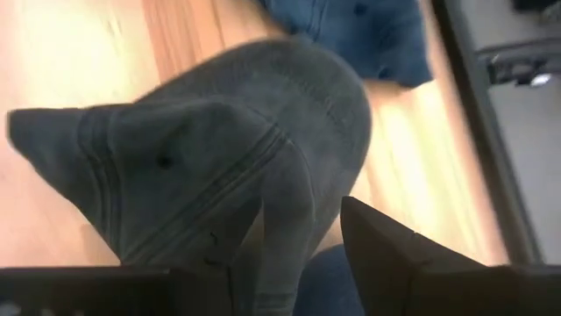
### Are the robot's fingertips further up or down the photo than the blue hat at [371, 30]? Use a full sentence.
The robot's fingertips are further down in the photo.

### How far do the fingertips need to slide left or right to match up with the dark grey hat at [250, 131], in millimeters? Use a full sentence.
Lining my fingers up with the dark grey hat at [250, 131] takes a sideways move of 23 millimeters left.

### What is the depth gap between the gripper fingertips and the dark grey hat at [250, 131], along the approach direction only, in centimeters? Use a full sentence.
The along-axis distance from the fingertips to the dark grey hat at [250, 131] works out to 2.3 centimeters.

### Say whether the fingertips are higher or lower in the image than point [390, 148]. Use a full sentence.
In the image, the fingertips appear lower than point [390, 148].

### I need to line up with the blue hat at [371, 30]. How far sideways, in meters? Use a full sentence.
To line the gripper up with the blue hat at [371, 30], it needs to move 0.067 meters right.

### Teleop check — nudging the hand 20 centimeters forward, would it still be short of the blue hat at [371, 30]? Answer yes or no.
No

